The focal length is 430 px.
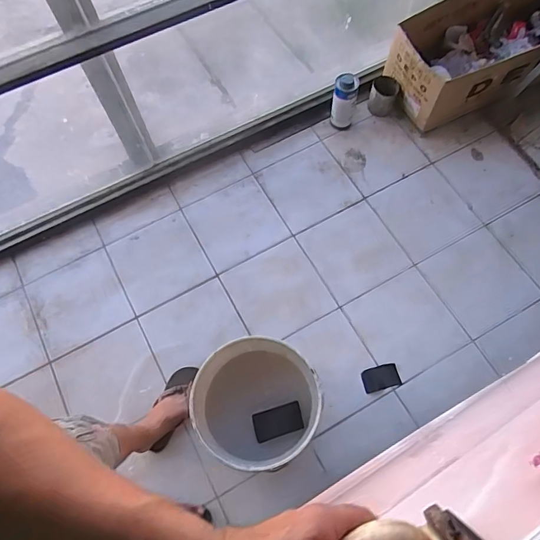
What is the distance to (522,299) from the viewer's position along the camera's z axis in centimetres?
141.0

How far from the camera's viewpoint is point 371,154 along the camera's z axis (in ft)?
5.418

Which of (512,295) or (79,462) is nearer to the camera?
(79,462)

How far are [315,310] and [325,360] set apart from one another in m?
0.166

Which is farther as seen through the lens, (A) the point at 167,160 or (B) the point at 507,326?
(A) the point at 167,160

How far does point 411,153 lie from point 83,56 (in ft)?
3.788

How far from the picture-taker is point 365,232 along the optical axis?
1525 mm

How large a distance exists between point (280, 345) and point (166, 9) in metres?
0.934

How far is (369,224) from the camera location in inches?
60.57

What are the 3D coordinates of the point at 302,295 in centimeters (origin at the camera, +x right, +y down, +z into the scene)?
(11.1, 8.5, 144.2)

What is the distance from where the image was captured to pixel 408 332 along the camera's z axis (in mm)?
1386

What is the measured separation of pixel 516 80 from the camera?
5.083ft

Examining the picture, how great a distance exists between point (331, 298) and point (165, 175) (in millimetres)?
804

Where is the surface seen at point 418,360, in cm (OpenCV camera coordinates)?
(47.0, 28.7, 134.9)

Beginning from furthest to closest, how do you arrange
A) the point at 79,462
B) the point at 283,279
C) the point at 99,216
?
the point at 99,216
the point at 283,279
the point at 79,462

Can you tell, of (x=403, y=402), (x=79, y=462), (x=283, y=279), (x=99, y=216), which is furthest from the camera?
(x=99, y=216)

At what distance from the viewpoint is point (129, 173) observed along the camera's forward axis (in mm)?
1625

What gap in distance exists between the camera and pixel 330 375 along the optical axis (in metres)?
1.360

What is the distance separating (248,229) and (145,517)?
1.289m

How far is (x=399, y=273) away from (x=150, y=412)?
920 mm

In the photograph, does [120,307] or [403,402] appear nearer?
[403,402]

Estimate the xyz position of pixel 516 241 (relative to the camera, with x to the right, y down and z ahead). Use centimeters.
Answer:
(86.9, -9.9, 150.3)

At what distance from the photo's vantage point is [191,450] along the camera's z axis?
1.237m
